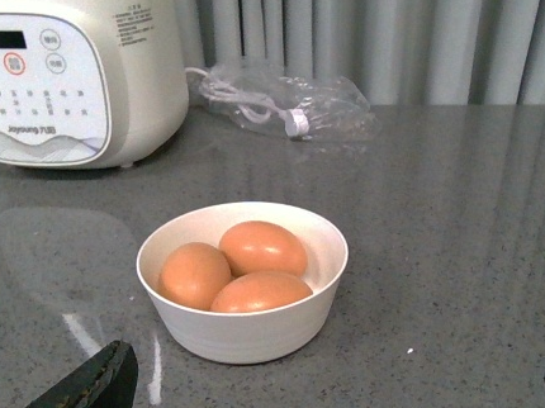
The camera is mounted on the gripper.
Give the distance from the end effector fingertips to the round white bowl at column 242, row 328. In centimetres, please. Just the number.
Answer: 14.6
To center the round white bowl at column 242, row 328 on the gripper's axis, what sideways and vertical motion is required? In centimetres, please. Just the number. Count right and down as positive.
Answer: [-3.2, 8.7]
